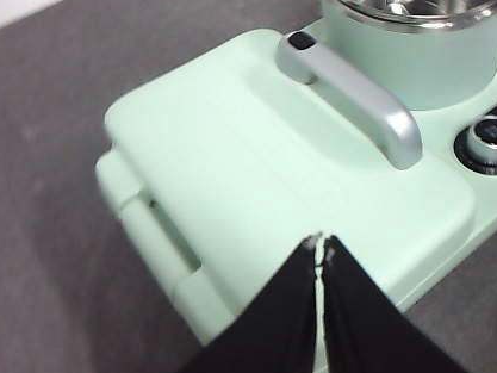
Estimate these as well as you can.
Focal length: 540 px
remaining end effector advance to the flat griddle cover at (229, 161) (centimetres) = 23.9
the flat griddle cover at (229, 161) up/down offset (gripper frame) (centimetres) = down 8.5
